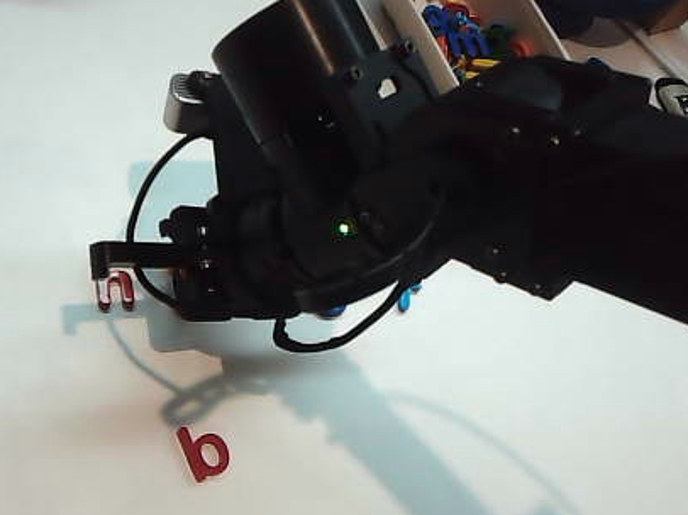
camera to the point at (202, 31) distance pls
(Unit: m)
approx. 0.584m
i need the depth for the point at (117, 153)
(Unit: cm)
approx. 50.5cm
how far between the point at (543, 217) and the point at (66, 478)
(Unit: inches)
approx. 11.4in
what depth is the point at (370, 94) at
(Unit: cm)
approx. 29.1cm
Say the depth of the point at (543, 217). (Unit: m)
approx. 0.241m
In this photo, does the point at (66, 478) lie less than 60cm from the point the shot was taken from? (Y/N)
Y
